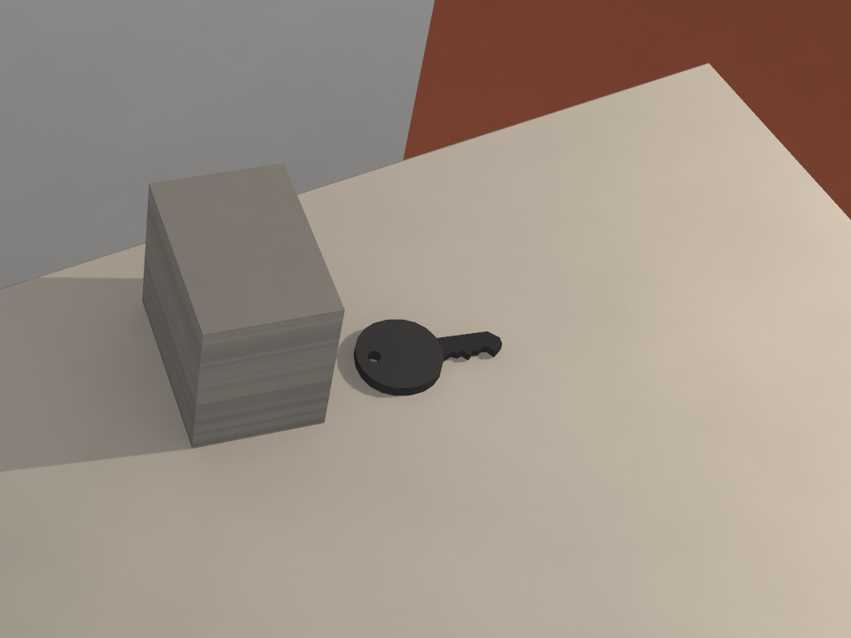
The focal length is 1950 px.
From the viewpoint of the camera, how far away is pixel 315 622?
0.511 m

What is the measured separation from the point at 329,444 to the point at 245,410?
0.028m

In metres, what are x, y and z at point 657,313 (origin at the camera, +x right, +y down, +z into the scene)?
(0.072, -0.002, 0.600)

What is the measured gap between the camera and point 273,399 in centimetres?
53.7

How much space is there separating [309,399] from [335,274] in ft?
0.198

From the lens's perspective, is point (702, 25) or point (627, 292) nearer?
point (627, 292)

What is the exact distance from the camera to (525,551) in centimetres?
53.6

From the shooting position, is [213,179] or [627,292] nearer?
[213,179]

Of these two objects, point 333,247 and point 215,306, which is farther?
point 333,247

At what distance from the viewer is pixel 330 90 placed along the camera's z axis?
34.12 inches

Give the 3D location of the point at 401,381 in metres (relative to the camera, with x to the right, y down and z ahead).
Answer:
(-0.007, 0.018, 0.563)

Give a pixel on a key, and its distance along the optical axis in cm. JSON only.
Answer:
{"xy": [412, 355], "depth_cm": 57.0}

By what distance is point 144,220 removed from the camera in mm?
865

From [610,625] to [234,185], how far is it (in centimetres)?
15.8

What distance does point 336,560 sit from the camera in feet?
1.722

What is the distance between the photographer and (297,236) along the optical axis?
0.531m

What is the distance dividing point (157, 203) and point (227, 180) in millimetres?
21

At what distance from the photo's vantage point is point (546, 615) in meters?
0.523
